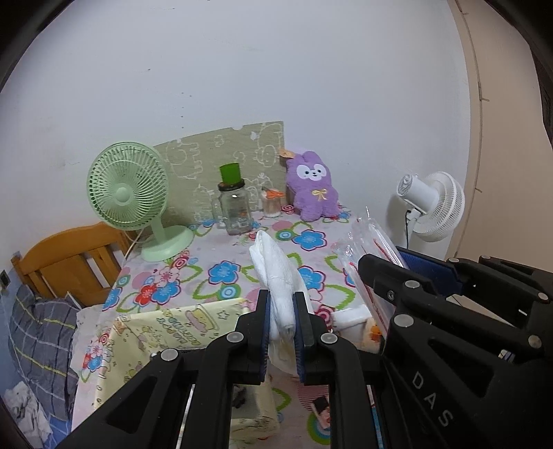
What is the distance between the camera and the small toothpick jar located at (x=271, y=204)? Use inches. 24.1 in
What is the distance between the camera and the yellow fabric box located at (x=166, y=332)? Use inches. 9.3 in
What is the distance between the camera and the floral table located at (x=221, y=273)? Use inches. 17.2 in
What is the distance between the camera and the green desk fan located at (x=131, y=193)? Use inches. 14.2 in
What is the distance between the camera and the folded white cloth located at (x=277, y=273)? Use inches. 5.0 in
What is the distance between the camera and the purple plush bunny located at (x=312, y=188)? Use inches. 22.5 in
